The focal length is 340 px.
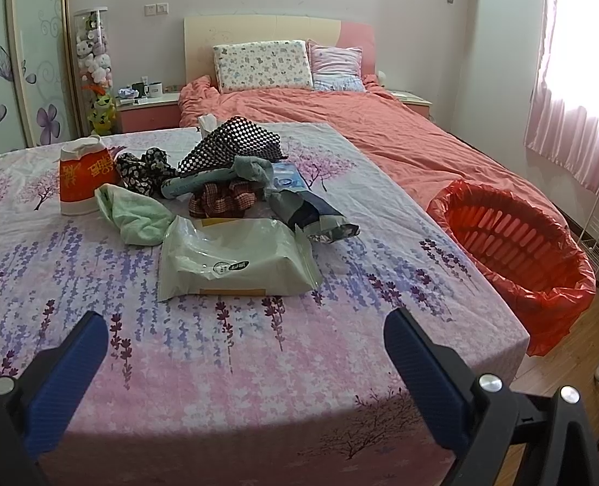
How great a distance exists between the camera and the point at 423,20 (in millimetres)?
2320

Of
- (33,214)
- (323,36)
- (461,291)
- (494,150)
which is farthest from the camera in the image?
(494,150)

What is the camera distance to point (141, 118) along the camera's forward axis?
1.840 meters

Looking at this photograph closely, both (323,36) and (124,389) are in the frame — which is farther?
(323,36)

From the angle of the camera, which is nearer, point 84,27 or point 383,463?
point 383,463

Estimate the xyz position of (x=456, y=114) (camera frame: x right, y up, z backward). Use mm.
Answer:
(1615, 1237, -2913)

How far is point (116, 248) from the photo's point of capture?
0.963ft

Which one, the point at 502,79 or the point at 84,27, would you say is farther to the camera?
the point at 502,79

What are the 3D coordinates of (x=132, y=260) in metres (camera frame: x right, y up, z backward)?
(-0.154, -0.018, -0.285)

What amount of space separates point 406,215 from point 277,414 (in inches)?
10.90

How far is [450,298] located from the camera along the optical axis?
282 millimetres

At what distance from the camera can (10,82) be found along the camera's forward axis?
100.9 cm

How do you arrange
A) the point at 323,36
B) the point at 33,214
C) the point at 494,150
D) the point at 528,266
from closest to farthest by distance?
the point at 33,214 < the point at 528,266 < the point at 323,36 < the point at 494,150

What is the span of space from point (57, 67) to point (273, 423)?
7.778 feet

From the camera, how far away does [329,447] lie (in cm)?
20.1

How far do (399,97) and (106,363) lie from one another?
261.8 cm

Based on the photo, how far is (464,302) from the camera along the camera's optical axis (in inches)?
10.96

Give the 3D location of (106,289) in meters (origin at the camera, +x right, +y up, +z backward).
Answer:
(-0.163, -0.042, -0.250)

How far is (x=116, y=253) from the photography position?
289 millimetres

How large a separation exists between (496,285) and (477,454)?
323 millimetres

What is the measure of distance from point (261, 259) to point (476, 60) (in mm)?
3259

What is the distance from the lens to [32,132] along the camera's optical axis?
1265 mm

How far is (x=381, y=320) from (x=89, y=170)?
345mm
